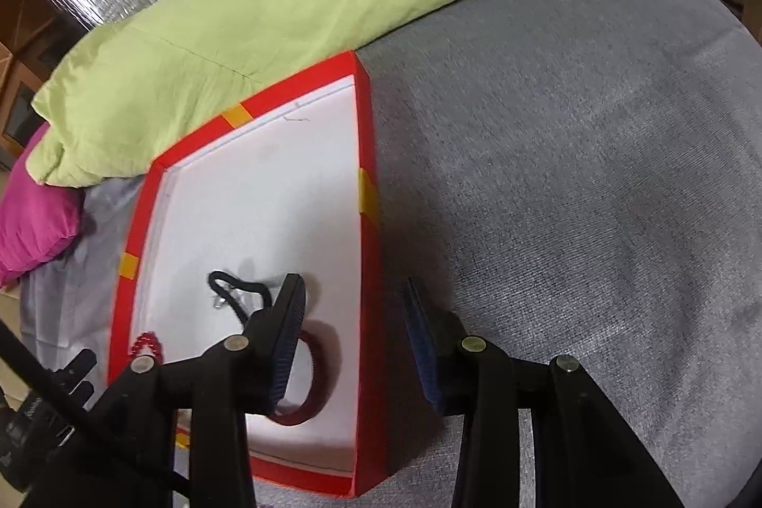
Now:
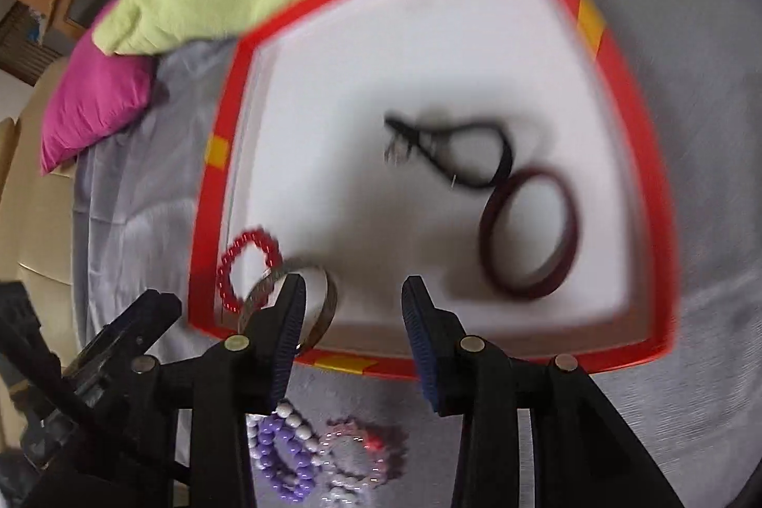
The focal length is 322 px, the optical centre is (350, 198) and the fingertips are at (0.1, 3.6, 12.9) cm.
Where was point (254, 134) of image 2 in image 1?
[153, 260]
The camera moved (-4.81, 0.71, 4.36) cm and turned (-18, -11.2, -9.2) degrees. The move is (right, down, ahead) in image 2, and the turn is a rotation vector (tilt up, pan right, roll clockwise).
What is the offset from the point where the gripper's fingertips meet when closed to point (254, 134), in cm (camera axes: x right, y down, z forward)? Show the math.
In image 1: (153, 260)
Lens distortion: too large to triangulate
Depth by eye ≈ 25.2 cm
Right of the camera ≈ -7.9 cm
Down from the camera ≈ -5.3 cm
From the fingertips = (right, down, depth) − fingertips = (-7.9, -5.3, 25.2) − (0.1, 3.6, 12.9) = (-8.0, -8.9, 12.3) cm
Between the fingers? no
